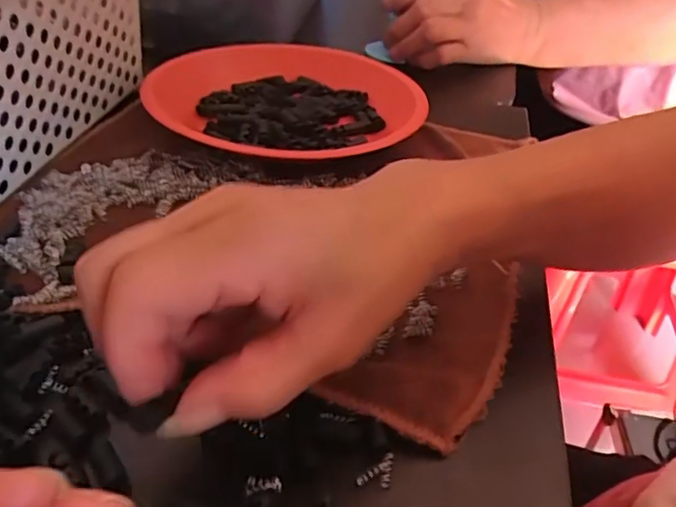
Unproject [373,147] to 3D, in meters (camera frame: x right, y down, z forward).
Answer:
(0.023, -0.066, 0.377)

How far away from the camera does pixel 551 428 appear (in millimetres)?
292

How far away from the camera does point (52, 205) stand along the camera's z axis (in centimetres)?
34.9

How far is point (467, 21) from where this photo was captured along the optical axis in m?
0.55

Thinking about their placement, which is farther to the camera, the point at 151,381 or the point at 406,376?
the point at 406,376

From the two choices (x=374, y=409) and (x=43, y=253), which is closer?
(x=374, y=409)

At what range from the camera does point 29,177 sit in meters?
0.38

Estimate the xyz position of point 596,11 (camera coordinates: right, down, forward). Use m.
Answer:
(0.247, -0.231, 0.566)

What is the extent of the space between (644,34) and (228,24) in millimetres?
396

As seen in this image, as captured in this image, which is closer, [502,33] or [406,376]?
[406,376]

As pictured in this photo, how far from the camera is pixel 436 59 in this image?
1.835ft

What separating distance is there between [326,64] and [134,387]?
37.2 cm

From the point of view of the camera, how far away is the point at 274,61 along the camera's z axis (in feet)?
1.65

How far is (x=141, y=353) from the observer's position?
184 millimetres

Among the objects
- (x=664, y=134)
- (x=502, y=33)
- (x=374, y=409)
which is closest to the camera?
(x=374, y=409)

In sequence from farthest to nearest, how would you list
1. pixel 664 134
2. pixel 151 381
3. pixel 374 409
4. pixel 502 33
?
pixel 502 33
pixel 664 134
pixel 374 409
pixel 151 381

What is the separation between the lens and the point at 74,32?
1.283 feet

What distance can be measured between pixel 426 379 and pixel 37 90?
0.923 ft

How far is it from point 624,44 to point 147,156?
0.46 meters

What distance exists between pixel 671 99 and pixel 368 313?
73.9 centimetres

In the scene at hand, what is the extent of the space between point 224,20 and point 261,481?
1.521ft

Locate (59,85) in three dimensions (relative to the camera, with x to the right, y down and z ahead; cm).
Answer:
(-17.4, -10.5, 38.7)

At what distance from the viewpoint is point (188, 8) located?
0.56 metres
